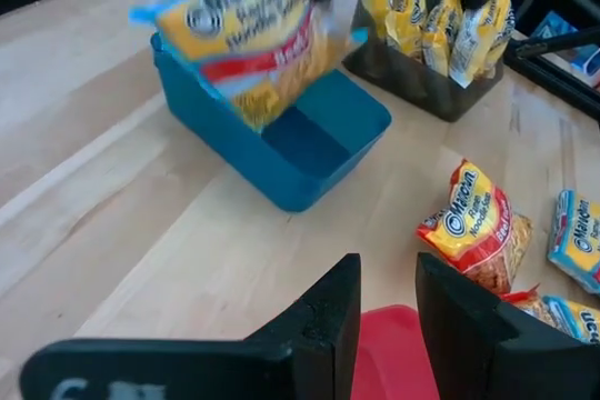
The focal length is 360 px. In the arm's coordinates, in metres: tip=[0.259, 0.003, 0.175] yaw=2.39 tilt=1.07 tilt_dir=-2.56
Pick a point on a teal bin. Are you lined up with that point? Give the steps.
Teal bin: pixel (309, 149)
Spot straight below the gripper: (263, 387)
Error right in the image ≈ 0.011 m
Error up in the image ≈ 0.220 m
Image right, in the arm's axes = (cos(yaw), sin(yaw)) = (cos(2.39), sin(2.39)) = (-0.731, 0.683)
Image up, in the arm's axes = (-sin(yaw), cos(yaw)) = (-0.683, -0.731)
Move = error right × image right + error up × image up = 0.011 × (-0.731, 0.683) + 0.220 × (-0.683, -0.731) = (-0.158, -0.153) m
Target = tip + move = (0.259, 0.003) + (-0.158, -0.153) = (0.101, -0.150) m
Length of the move = √((-0.158)² + (-0.153)²) = 0.220 m
Lined up (within 0.02 m)? 0.220 ≥ 0.02, so no
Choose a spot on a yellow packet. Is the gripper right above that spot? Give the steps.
Yellow packet: pixel (445, 16)
Spot straight below the gripper: (263, 387)
Error right in the image ≈ 0.131 m
Error up in the image ≈ 0.392 m
Image right, in the arm's axes = (cos(yaw), sin(yaw)) = (cos(2.39), sin(2.39)) = (-0.731, 0.683)
Image up, in the arm's axes = (-sin(yaw), cos(yaw)) = (-0.683, -0.731)
Move = error right × image right + error up × image up = 0.131 × (-0.731, 0.683) + 0.392 × (-0.683, -0.731) = (-0.363, -0.197) m
Target = tip + move = (0.259, 0.003) + (-0.363, -0.197) = (-0.104, -0.194) m
Length of the move = √((-0.363)² + (-0.197)²) = 0.413 m
Lined up (within 0.02 m)? 0.413 ≥ 0.02, so no
